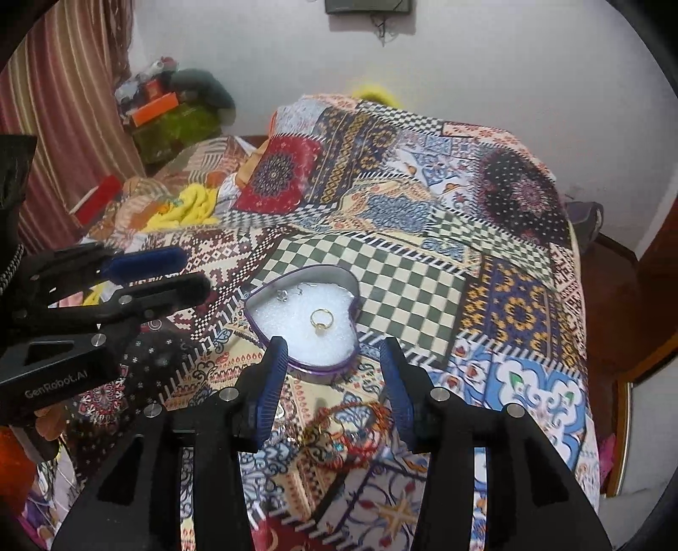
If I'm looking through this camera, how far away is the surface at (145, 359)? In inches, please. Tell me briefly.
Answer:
8.2 in or so.
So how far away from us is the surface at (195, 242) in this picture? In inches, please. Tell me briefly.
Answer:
I'd say 12.2 in.
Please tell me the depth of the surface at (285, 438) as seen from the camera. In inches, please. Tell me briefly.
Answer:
The surface at (285, 438) sits about 6.6 in away.
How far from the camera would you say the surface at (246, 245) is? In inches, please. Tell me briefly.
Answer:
12.0 in from the camera.
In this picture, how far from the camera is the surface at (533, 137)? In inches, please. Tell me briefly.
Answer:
Its depth is about 34.7 in.
